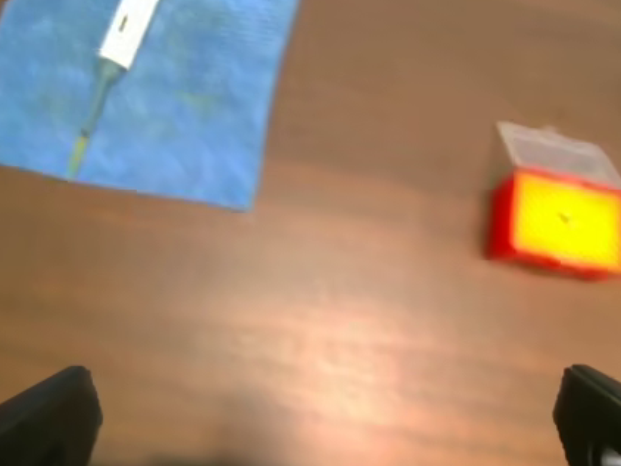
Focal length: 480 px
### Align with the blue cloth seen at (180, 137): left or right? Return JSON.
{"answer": "left"}

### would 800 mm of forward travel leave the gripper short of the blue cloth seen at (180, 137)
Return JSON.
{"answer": false}

